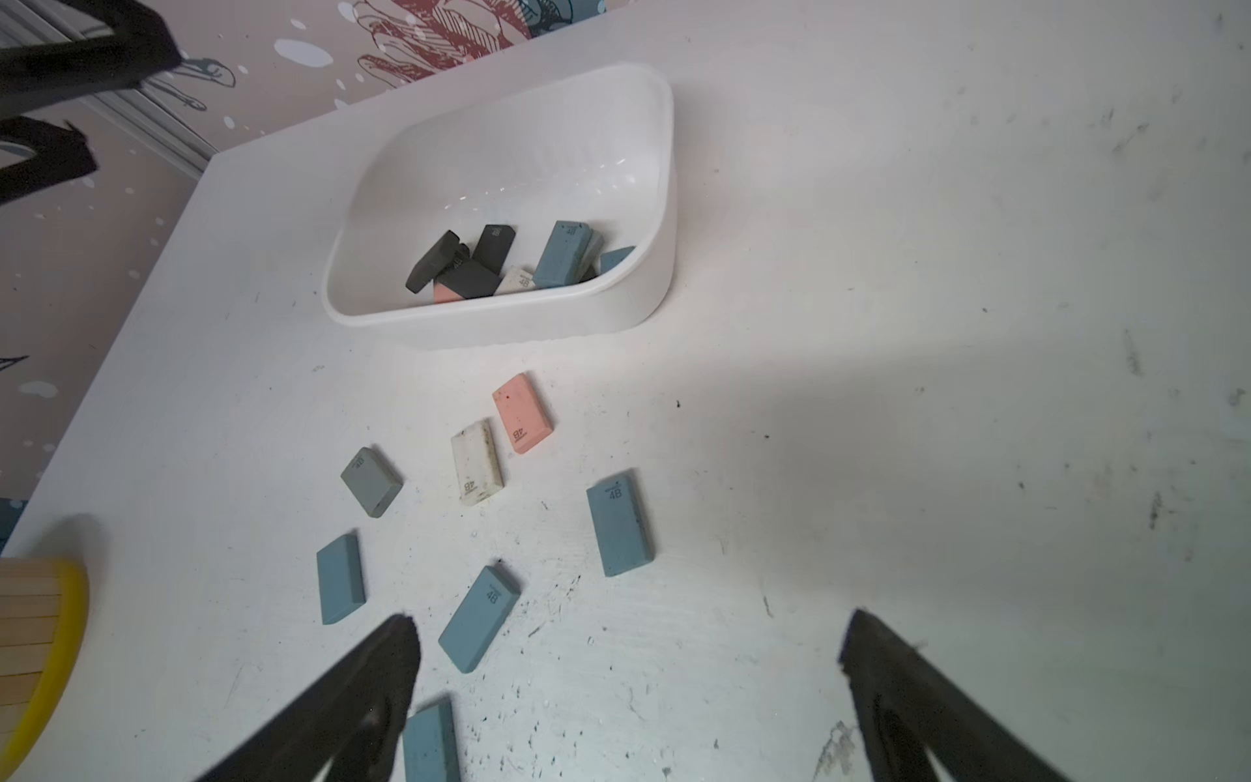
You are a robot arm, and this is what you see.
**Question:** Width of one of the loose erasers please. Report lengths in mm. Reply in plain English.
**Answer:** One of the loose erasers measures 28 millimeters across.

